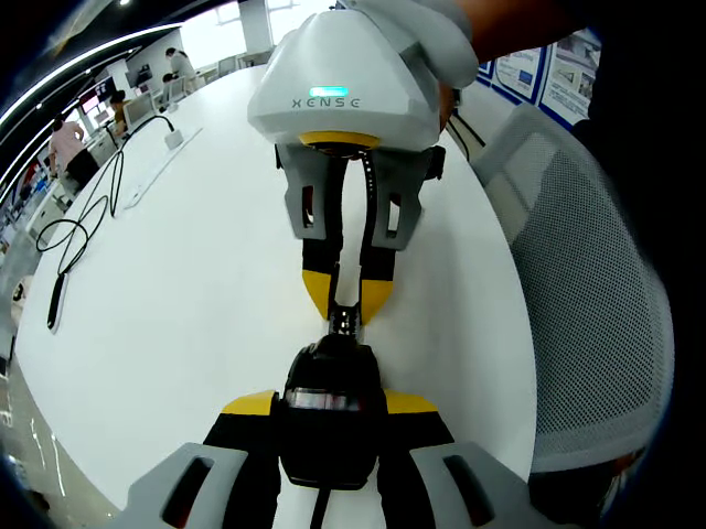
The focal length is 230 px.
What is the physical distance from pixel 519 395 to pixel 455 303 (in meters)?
0.114

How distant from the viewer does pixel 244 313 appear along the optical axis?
19.4 cm

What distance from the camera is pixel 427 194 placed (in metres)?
0.261

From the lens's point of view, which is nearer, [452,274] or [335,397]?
[335,397]

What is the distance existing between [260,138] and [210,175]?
0.399 ft

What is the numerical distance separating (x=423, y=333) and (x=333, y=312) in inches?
3.02

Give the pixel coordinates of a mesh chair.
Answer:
(574,298)

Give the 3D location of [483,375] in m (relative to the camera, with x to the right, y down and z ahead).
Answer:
(0.126, 0.084, 0.157)

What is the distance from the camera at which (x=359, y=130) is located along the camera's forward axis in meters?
0.063

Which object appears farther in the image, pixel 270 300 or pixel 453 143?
pixel 453 143

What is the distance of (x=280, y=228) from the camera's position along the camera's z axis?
0.239m

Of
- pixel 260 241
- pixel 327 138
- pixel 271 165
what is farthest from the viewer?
pixel 271 165

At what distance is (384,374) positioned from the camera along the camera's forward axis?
16.6 cm

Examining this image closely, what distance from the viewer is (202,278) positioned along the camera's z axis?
0.700 ft

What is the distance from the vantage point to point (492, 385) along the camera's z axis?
0.499 ft

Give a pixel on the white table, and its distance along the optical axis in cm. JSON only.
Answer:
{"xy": [188, 298], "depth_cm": 20.2}

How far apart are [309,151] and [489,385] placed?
0.226 meters

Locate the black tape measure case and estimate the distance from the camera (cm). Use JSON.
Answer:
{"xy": [328, 410], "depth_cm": 8.0}

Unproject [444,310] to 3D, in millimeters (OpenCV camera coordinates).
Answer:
(95, 29, 189)

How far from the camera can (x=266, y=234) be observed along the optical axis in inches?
9.30
